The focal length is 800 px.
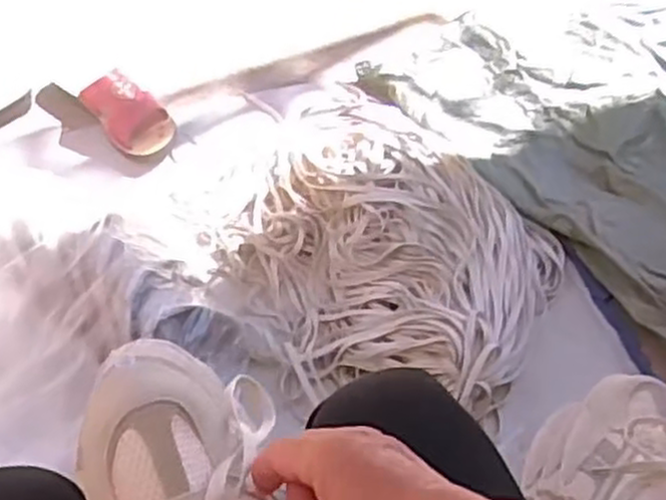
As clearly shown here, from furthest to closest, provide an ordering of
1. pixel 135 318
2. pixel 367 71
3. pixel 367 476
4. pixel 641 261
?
pixel 367 71 → pixel 641 261 → pixel 135 318 → pixel 367 476

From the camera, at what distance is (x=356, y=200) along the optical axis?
96.0 cm

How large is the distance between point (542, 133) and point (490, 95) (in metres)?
0.099

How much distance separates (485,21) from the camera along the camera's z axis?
131.3cm

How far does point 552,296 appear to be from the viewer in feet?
3.205

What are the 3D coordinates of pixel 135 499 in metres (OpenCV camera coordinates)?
(-0.096, 0.121, 0.385)

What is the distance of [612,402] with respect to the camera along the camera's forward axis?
2.103 feet

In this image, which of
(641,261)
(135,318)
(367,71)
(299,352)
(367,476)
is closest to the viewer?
(367,476)

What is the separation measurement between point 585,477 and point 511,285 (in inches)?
14.79

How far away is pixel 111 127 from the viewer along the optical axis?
108.0 cm

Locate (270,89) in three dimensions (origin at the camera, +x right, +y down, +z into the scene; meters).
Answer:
(-0.094, -0.240, 1.199)

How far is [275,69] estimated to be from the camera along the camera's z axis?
4.071 ft

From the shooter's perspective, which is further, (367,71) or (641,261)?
(367,71)

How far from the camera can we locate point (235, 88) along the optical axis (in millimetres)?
1195

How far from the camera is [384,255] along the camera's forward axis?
91.8cm

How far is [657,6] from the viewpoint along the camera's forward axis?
1.315m

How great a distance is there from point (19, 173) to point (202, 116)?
25.9cm

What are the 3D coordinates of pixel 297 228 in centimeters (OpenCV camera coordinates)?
(-4.3, -2.6, 97.0)

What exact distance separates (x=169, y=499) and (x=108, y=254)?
46.3cm

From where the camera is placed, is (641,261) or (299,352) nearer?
(299,352)

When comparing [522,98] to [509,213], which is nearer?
[509,213]

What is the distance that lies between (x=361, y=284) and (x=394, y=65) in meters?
0.407

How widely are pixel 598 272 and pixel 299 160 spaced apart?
1.312ft
